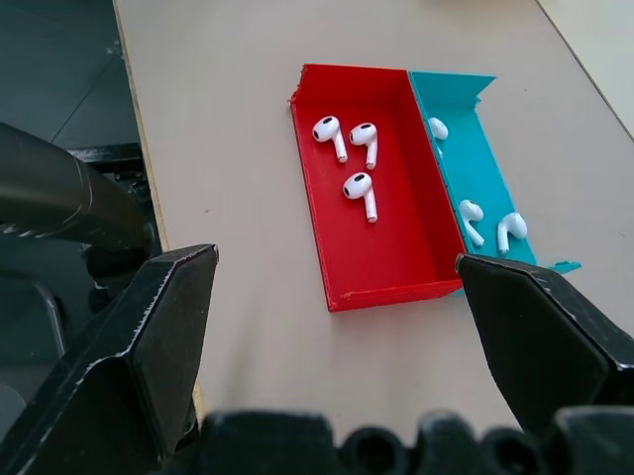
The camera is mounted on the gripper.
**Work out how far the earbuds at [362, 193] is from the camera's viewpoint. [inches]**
9.5

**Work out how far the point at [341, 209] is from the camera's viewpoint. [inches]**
9.5

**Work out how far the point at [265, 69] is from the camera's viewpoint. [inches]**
11.0

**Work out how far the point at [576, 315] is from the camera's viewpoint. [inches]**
2.5

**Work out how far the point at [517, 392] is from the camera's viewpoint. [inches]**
3.1

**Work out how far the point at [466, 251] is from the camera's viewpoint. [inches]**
8.7

